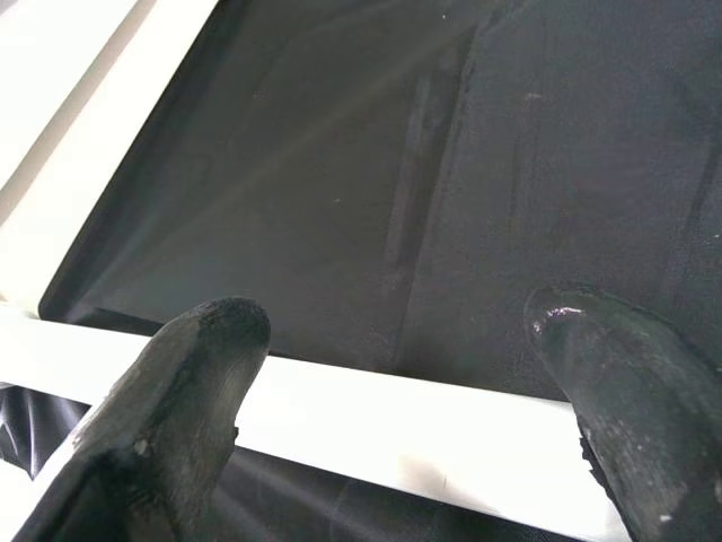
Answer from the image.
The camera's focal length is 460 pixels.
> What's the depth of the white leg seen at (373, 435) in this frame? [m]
0.138
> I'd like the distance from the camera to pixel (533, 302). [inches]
3.9
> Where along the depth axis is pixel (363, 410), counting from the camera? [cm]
14.2
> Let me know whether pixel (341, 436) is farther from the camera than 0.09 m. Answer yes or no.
Yes.
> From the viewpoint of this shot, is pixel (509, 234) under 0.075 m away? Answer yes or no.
No.
